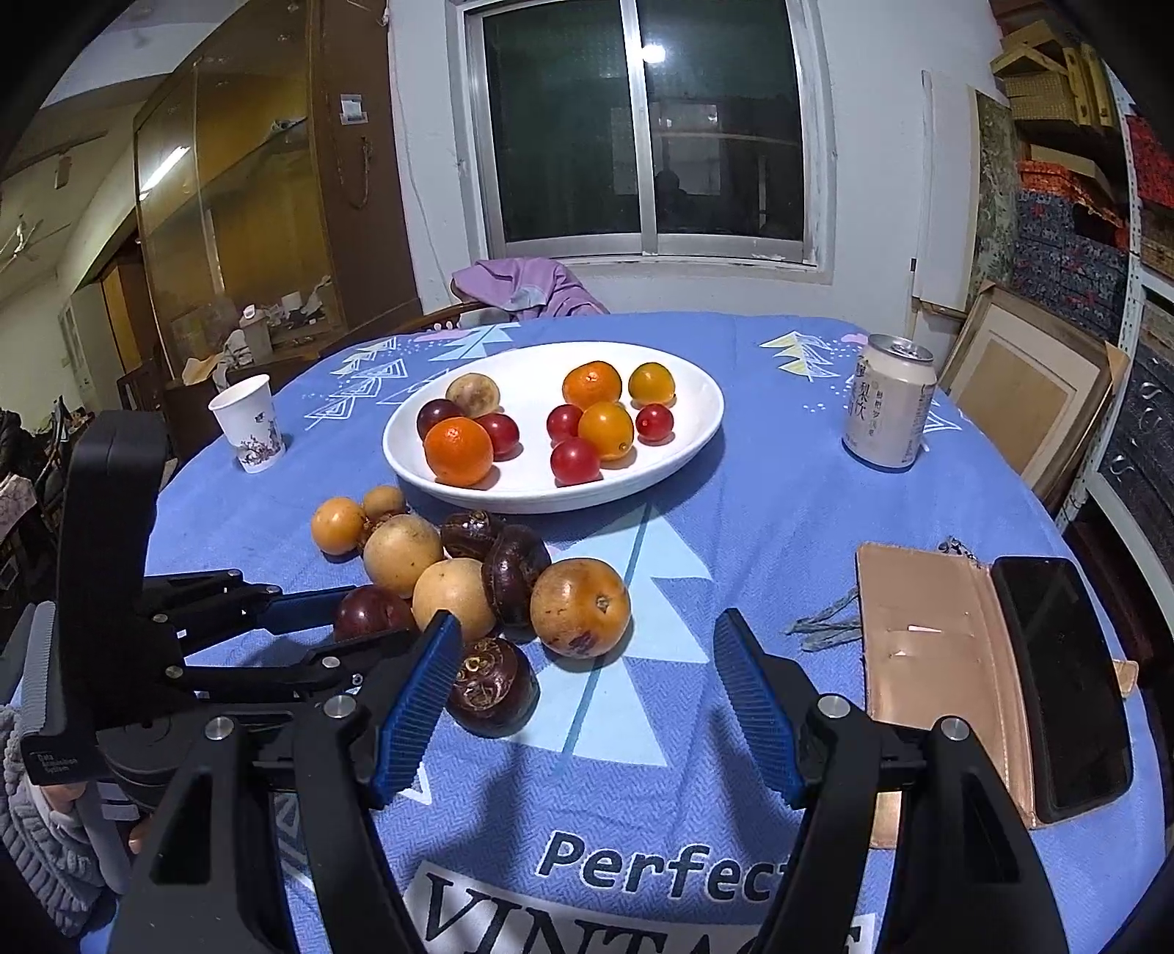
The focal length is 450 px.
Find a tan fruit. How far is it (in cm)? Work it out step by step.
Pixel: (580, 607)
Edges: (530, 607), (630, 607)
Apparent size = 630 - 530 = 100 px
Actual size ≈ 4.2 cm
Distance from the camera = focal length · actual size / apparent size = 450 · 4.2 / 100 = 18.9 cm
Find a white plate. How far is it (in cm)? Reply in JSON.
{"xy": [527, 472], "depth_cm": 30.3}
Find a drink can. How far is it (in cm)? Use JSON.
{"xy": [894, 382], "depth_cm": 24.8}
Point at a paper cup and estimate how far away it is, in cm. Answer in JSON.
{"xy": [242, 409], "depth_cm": 32.7}
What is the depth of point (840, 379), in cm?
40.6
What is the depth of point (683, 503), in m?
0.28
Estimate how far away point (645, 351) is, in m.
0.40
